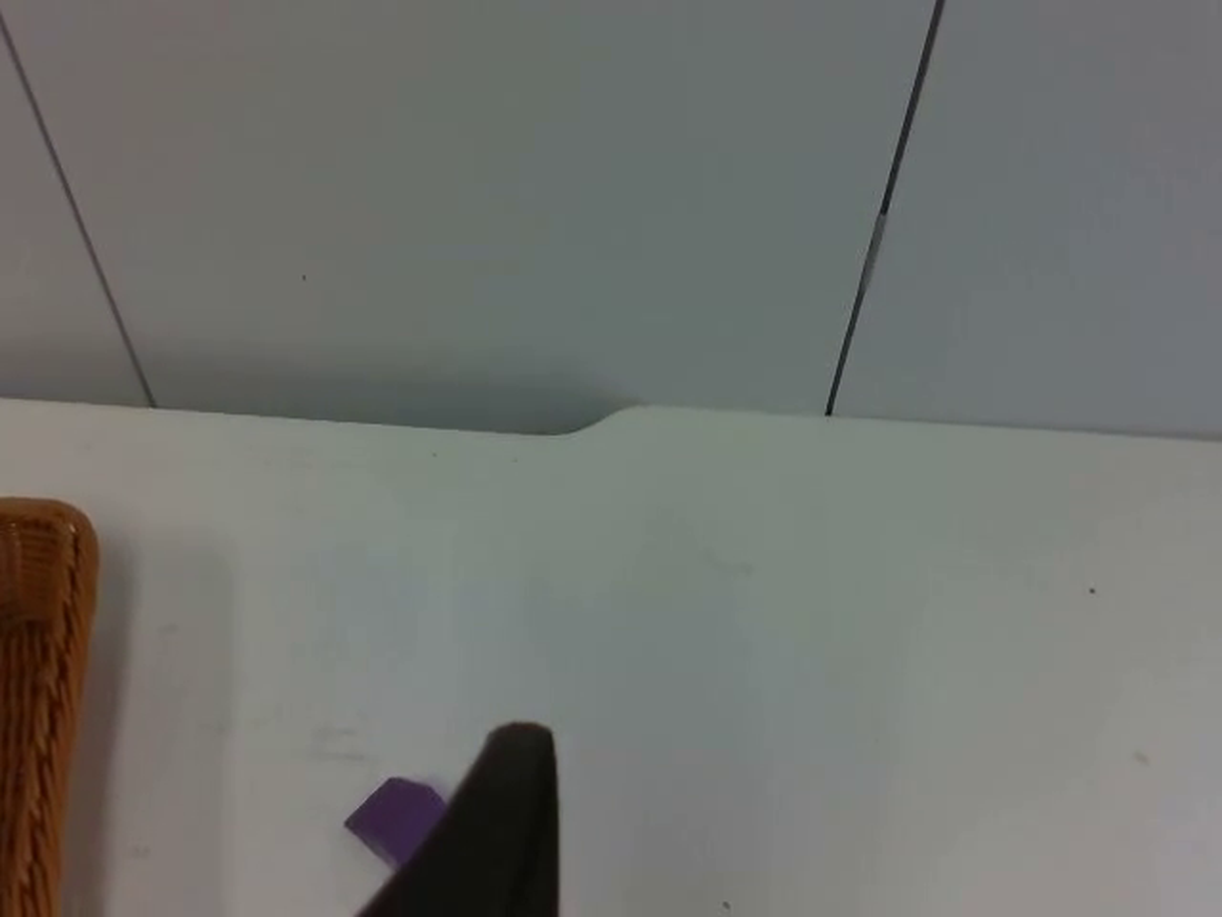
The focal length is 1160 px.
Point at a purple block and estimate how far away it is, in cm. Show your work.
Pixel: (392, 820)
Edges: (369, 848), (426, 784)
Size in the image = sqrt((426 - 369)^2 + (848 - 784)^2) = 86 px
True size ≈ 3.6 cm
Distance from the camera = focal length * true size / size in the image = 1160 * 3.6 / 86 = 48.6 cm
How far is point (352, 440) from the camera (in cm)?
66.2
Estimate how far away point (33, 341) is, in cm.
66.8
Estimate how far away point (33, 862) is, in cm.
45.3
